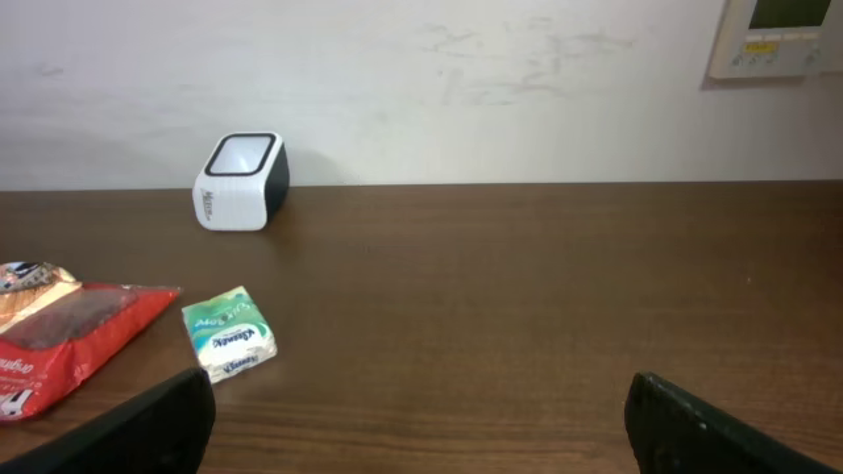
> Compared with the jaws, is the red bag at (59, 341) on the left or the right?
left
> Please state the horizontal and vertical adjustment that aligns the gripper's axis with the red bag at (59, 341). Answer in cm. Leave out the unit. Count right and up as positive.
(-26.3, -12.8)
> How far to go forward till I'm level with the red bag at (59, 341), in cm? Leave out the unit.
17.6
